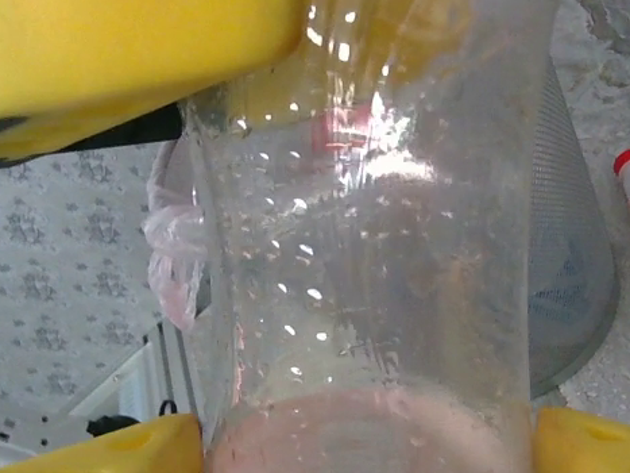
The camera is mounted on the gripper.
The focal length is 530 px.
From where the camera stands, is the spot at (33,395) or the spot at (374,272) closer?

the spot at (374,272)

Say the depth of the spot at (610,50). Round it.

around 0.56 m

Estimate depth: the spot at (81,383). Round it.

around 0.81 m

